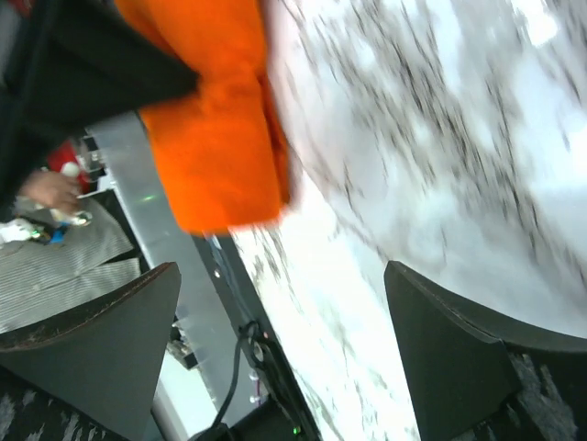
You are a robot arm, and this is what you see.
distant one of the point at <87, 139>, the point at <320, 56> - The point at <87, 139>.
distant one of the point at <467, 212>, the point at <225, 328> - The point at <225, 328>.
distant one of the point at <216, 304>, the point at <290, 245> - The point at <216, 304>.
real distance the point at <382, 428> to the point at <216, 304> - 12 inches.
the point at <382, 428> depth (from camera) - 10 inches.
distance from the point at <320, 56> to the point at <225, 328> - 17 inches.
